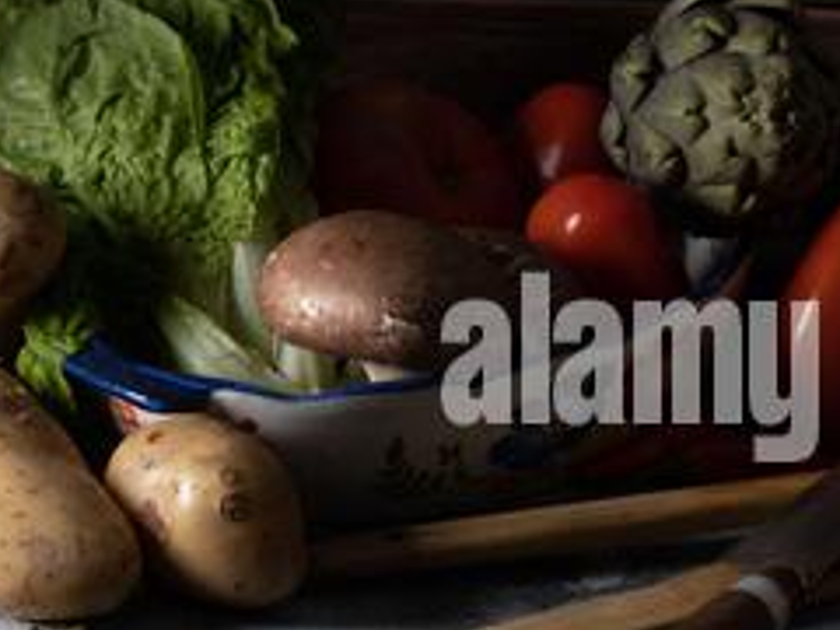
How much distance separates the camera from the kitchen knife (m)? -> 1.61 m.
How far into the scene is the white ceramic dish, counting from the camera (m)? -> 1.69 m.
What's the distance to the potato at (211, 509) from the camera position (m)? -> 1.63 m.
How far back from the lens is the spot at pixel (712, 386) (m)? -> 1.78 m.
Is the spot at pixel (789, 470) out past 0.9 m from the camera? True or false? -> True.
